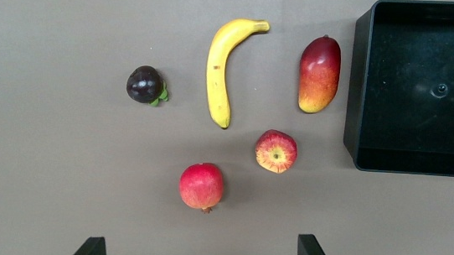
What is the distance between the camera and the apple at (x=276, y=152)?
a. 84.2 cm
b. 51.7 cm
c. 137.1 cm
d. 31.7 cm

b. 51.7 cm

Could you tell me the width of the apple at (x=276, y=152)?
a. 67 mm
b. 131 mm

a. 67 mm

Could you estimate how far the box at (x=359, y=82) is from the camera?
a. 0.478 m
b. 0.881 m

a. 0.478 m

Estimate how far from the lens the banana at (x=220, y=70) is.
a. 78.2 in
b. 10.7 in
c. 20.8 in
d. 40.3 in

c. 20.8 in

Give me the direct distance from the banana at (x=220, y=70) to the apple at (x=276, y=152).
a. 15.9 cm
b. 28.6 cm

a. 15.9 cm

